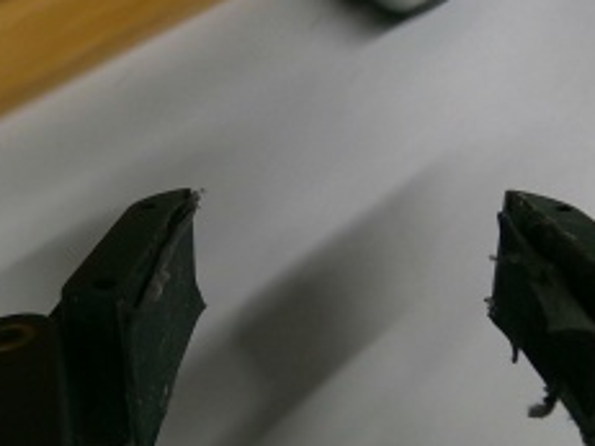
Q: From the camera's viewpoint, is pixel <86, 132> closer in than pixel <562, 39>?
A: Yes.
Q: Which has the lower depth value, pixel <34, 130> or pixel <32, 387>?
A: Pixel <32, 387>.
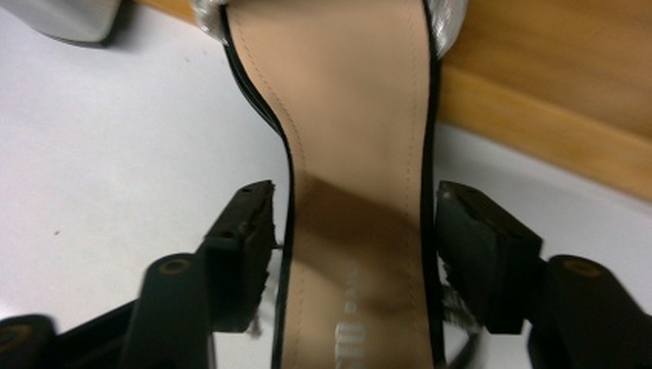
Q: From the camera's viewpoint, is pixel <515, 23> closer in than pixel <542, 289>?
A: No.
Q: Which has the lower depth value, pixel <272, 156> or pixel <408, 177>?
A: Pixel <408, 177>.
